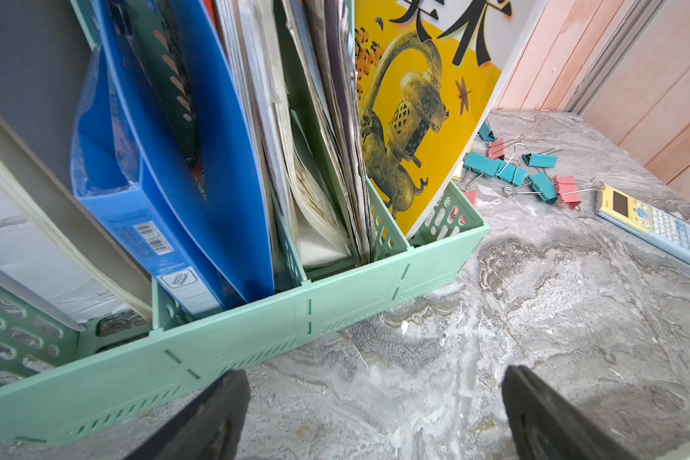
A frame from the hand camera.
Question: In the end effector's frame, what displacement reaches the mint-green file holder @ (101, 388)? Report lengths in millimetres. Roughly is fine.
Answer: 147 mm to the left, 51 mm down and 30 mm forward to get there.

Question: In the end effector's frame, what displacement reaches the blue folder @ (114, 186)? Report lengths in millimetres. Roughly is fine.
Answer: 99 mm to the left, 54 mm up and 35 mm forward to get there.

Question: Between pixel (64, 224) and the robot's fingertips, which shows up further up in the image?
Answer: In the image, pixel (64, 224) appears further up.

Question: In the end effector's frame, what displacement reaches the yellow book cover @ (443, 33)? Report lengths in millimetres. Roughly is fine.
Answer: 52 mm to the right, 116 mm up and 185 mm forward to get there.

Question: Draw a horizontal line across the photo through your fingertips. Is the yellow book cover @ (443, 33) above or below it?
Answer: The yellow book cover @ (443, 33) appears above the fingertips in the photo.

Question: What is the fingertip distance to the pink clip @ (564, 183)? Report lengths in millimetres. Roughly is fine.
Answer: Roughly 433 mm.

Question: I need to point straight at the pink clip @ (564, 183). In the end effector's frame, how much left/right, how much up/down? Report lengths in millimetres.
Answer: To line the gripper up with the pink clip @ (564, 183) in its own frame, it should move 283 mm to the right and 44 mm down.

